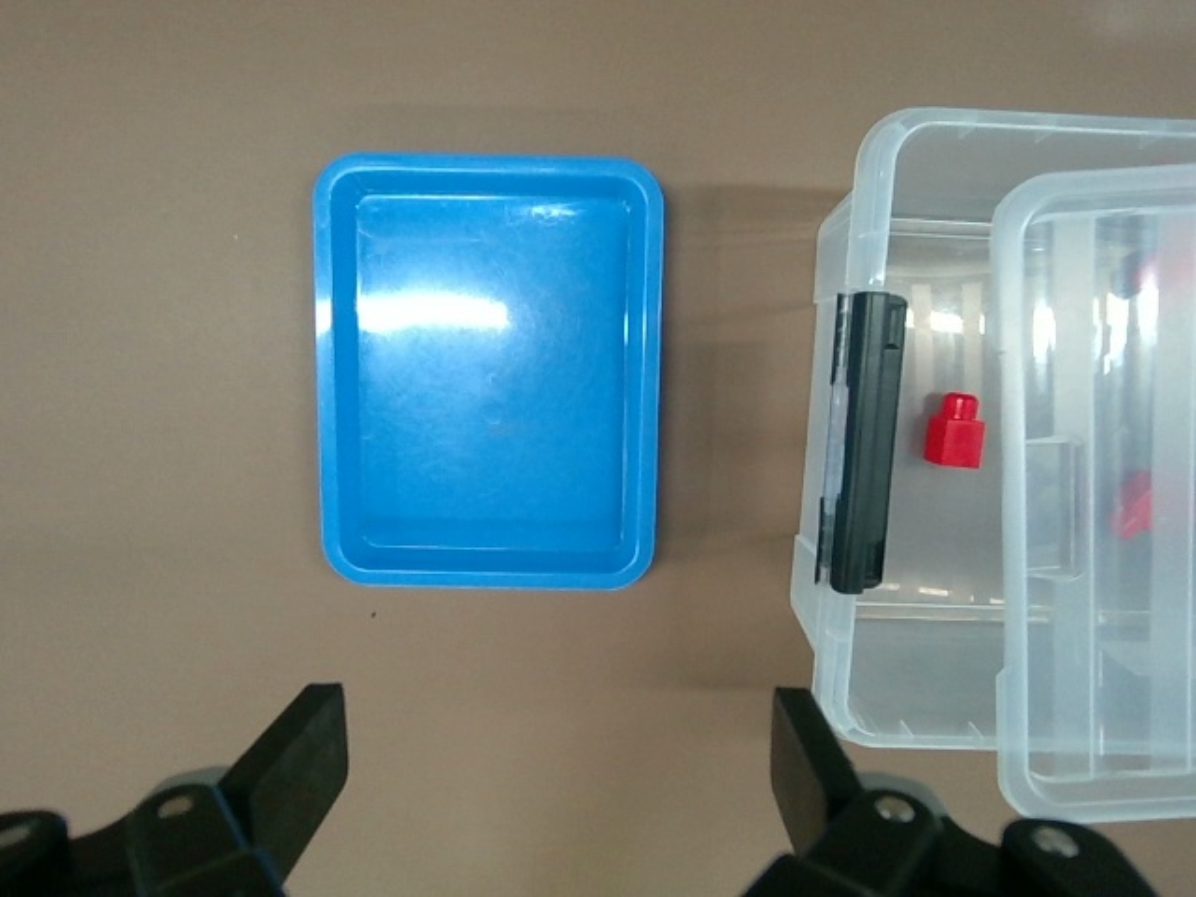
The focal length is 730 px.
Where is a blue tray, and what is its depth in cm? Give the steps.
Pixel: (488, 288)
Edge pixels: (481, 586), (489, 158)
Size in the image = sqrt((489 - 481)^2 + (586 - 158)^2) = 428 px
Real size: about 33.0 cm
Depth = focal length * real size / size in the image = 730 * 33.0 / 428 = 56.3 cm
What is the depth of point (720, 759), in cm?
63.6
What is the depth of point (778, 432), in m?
0.597
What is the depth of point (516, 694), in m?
0.625
